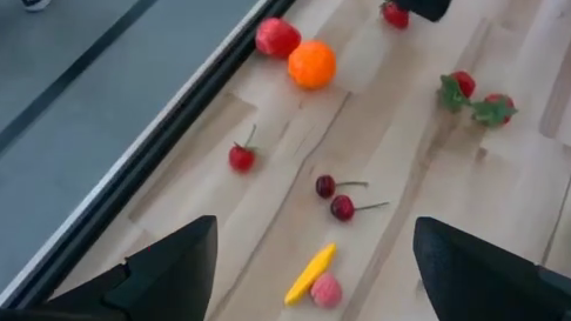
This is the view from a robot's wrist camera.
With fingertips that can travel 57 centimetres in a straight line, would the gripper manage to reach the small red berry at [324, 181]?
Options: No | Yes

Yes

Where the strawberry at [495, 111] is the reference, is the small red berry right or left of it in the photo?
Options: left | right

left

Versus the strawberry at [495, 111], is the orange at [311, 66] further right or further left in the image?
Options: left | right

left

